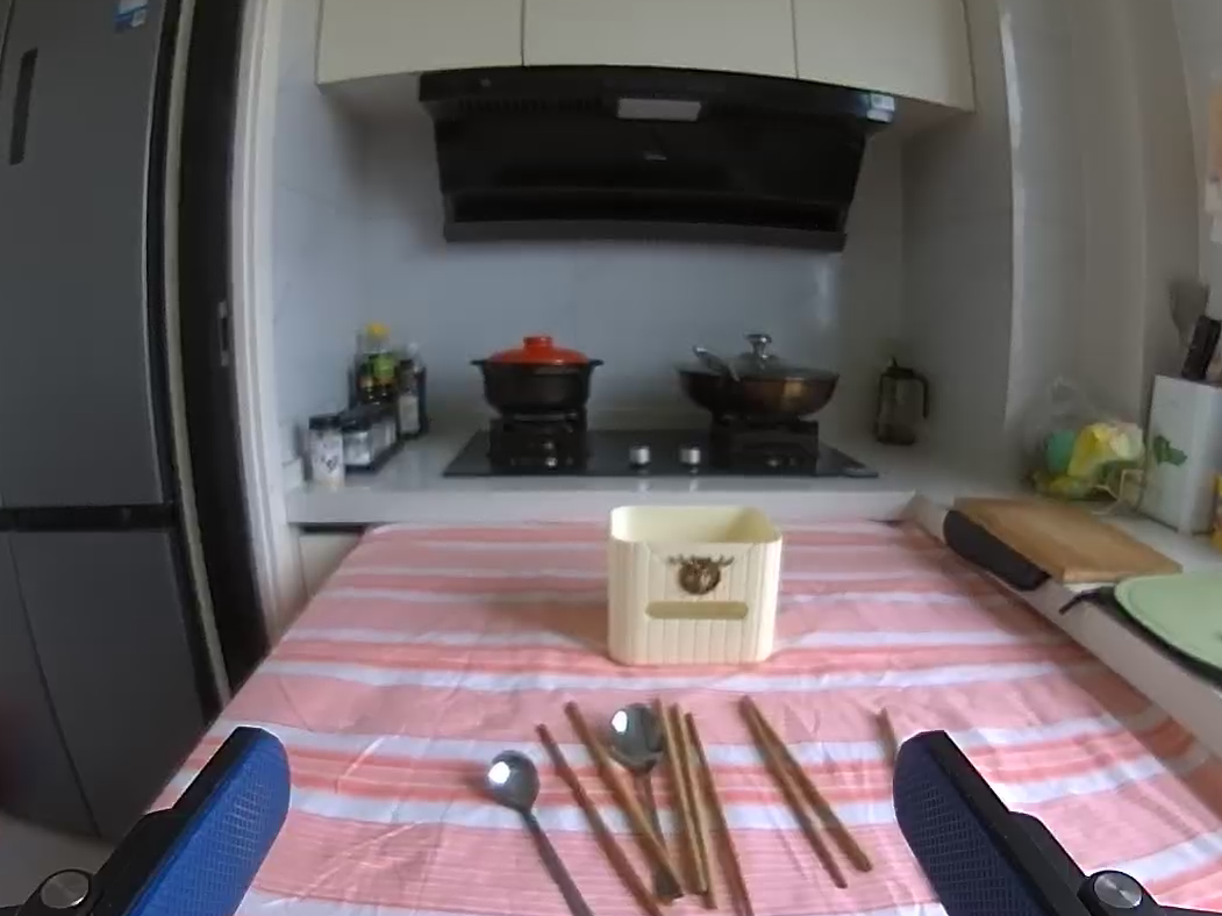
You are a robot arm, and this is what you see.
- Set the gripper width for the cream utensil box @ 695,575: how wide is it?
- 6.3 inches
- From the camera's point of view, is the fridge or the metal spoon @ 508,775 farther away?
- the fridge
